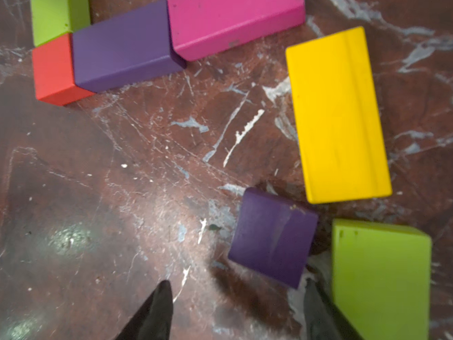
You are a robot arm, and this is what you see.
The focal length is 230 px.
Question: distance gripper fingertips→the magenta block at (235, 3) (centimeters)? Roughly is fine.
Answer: 11 cm.

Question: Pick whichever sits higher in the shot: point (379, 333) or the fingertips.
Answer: The fingertips.

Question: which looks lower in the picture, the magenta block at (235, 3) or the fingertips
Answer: The fingertips.

